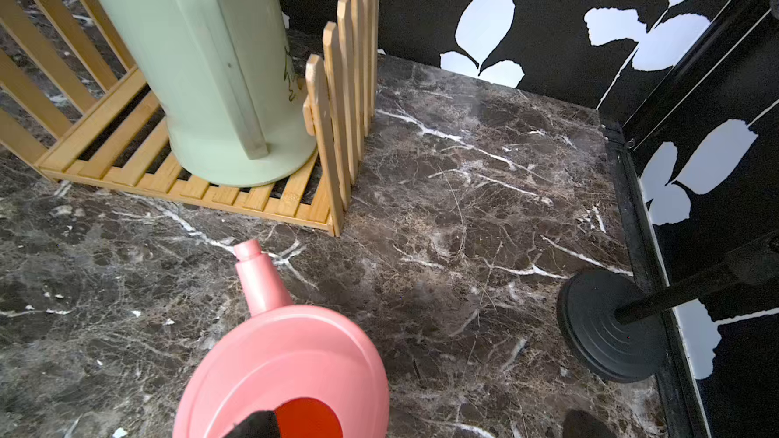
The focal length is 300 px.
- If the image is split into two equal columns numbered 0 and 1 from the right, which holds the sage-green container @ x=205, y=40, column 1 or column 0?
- Column 1.
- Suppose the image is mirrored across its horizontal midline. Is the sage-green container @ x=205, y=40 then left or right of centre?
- Left.
